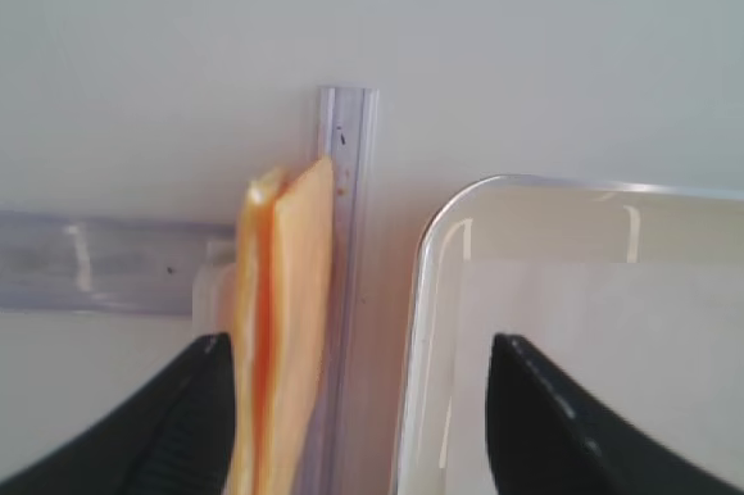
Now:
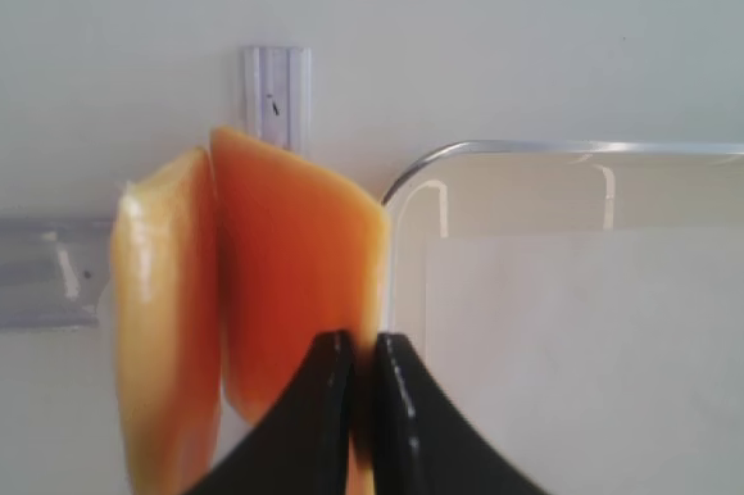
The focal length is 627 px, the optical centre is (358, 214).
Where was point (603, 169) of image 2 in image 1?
[629, 209]
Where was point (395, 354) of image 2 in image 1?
on the gripper
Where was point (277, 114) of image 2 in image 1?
[344, 144]
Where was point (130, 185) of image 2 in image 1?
[215, 196]
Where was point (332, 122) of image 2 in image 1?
[390, 152]
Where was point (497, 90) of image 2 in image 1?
[532, 133]
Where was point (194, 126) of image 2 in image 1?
[273, 149]
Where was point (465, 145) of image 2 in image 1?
[501, 178]
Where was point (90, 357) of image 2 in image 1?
[166, 343]
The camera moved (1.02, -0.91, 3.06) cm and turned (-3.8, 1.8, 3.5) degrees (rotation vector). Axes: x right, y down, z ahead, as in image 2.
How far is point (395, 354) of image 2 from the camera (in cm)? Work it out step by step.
In image 1: it moves with the camera, so can't triangulate
Estimated depth: about 10.4 cm
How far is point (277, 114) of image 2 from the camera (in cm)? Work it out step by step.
In image 1: (344, 144)
Lens distortion: small
With the camera's turn undone = (344, 144) rotated by (3.8, -1.8, -3.5) degrees = (318, 103)
Parallax in x = 318 - 277 = 41 px
Pixels from centre = 318 - 358 = -40 px
Depth = (focal length * move right - pixels from centre * move ahead) / parallax = (627 * 1.02 - (-40) * 3.06) / 41 = (639.54 - (-122.4)) / 41 = 761.94 / 41 = 18.6 cm
